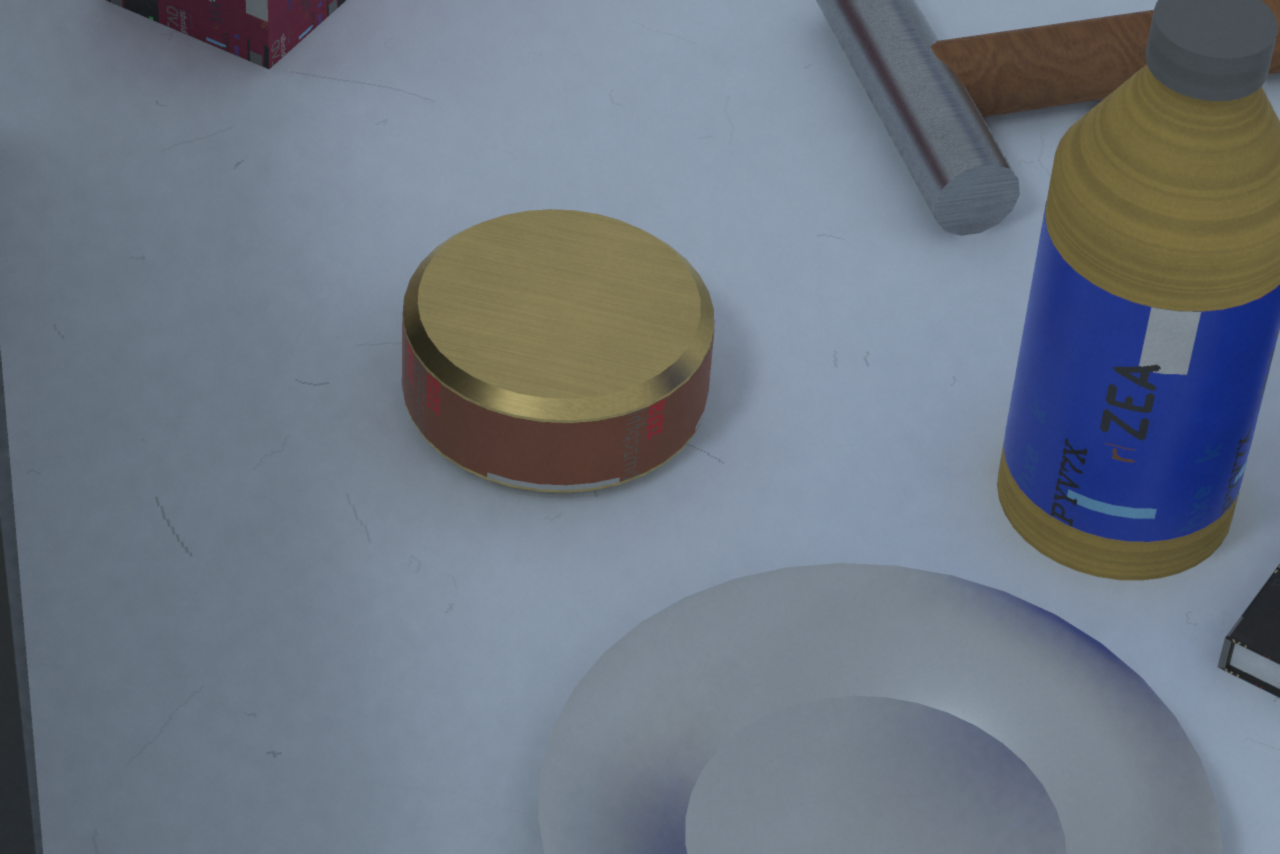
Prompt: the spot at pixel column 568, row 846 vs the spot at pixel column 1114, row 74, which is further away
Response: The spot at pixel column 1114, row 74.

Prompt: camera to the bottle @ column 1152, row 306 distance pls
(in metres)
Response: 0.853m.

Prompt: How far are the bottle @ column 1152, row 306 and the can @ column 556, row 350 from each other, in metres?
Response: 0.164m.

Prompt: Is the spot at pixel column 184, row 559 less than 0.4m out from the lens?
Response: Nope.

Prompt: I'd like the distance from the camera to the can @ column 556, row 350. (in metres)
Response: 0.921m.

